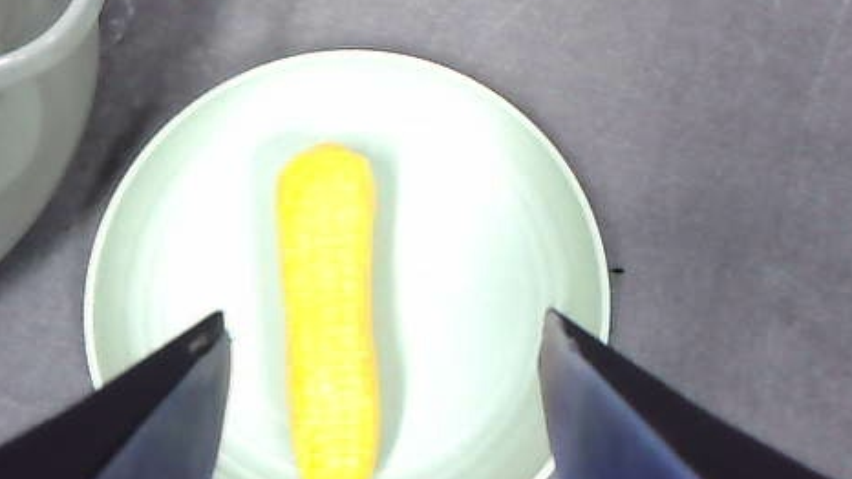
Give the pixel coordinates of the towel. Can't see any towel
Looking down from my wrist, is the corn @ 331,322 off to my left? Return a boolean. True
